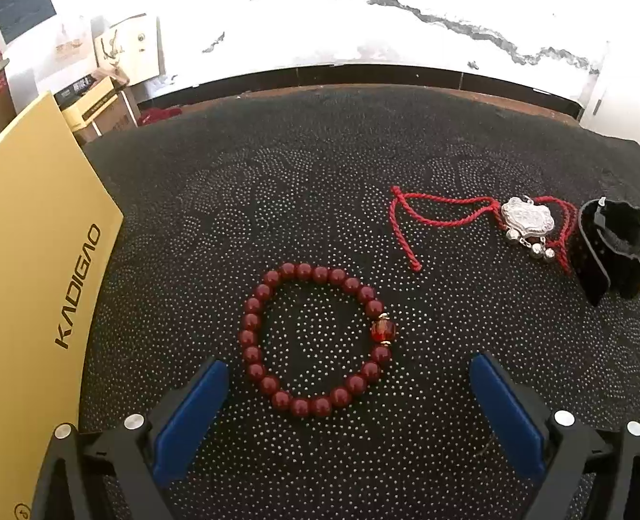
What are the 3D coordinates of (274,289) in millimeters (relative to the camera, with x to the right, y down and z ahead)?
(-21, 13, 133)

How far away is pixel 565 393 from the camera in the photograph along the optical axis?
0.294 ft

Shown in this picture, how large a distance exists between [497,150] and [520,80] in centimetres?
150.7

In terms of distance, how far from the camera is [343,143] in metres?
0.194

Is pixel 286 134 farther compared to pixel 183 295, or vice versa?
pixel 286 134

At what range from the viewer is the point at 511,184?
16.4 cm

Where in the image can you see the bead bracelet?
[316,343]

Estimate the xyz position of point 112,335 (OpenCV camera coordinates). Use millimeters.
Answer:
(-113, 39, 128)

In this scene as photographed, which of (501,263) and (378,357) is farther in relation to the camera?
(501,263)

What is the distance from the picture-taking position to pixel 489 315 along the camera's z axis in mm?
117

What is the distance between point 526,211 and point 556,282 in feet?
0.143

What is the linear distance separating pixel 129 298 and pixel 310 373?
110mm

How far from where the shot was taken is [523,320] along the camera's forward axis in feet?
0.370

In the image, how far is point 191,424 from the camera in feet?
0.251

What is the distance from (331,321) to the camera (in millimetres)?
124

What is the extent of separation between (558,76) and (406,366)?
71.75 inches

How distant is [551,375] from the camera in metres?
0.096

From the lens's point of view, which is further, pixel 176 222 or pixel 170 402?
pixel 176 222
